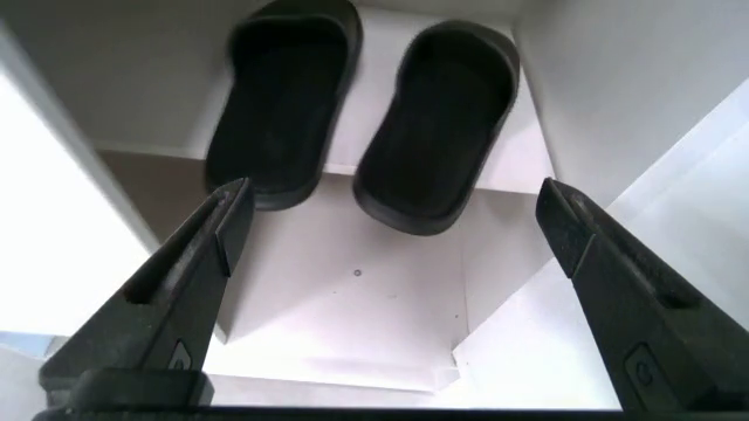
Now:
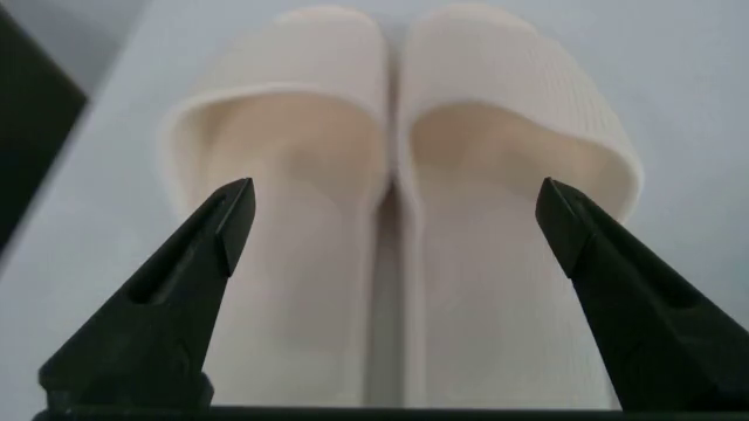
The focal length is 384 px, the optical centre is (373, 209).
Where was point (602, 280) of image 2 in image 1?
on the gripper
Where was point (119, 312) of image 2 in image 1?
on the gripper
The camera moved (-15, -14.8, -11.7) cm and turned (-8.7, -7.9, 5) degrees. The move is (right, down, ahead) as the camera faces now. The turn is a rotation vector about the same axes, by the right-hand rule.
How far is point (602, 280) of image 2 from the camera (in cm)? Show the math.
In image 1: it moves with the camera, so can't triangulate
Estimated depth ≈ 9.7 cm
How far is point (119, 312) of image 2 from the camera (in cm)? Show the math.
In image 1: it moves with the camera, so can't triangulate
Estimated depth ≈ 7.5 cm
